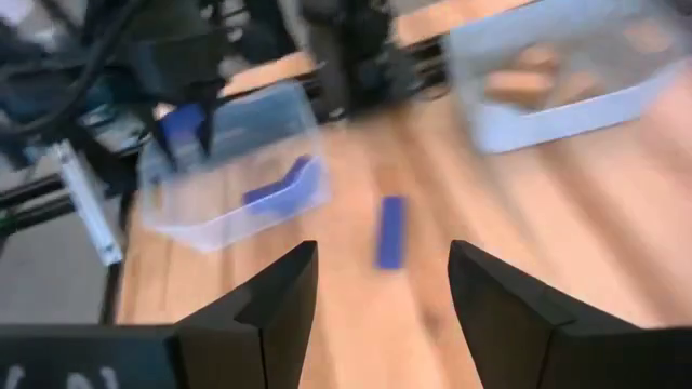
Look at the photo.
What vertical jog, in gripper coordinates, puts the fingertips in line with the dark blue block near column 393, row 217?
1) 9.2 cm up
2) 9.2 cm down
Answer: 2
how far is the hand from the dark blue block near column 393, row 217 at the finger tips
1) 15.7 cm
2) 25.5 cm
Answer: 2
